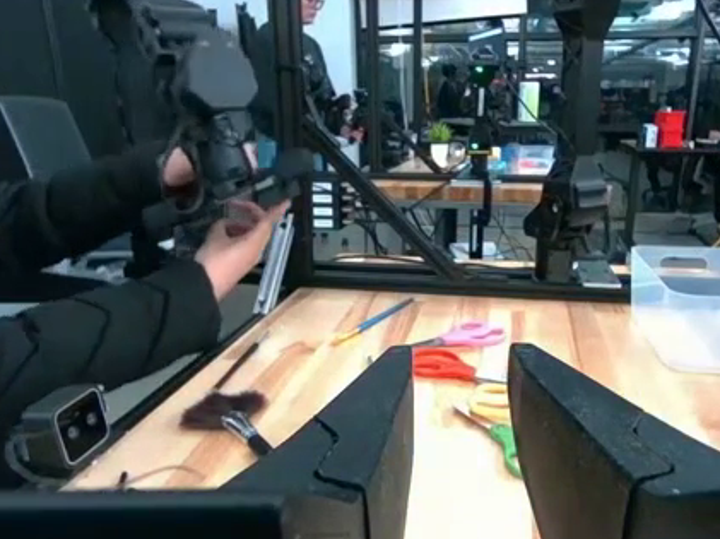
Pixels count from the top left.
<question>Is the black brush located at [204, 414] beyond where the jaws end up after a 0.4 m advance along their pointing direction?
[1] Yes [2] No</question>
<answer>[2]</answer>
<question>In the image, to point at the black brush located at [204, 414], up or down for the end effector?
[1] down [2] up</question>
<answer>[1]</answer>
<question>You're trying to reach the black brush located at [204, 414]. Move left or right?
[1] left [2] right</question>
<answer>[1]</answer>
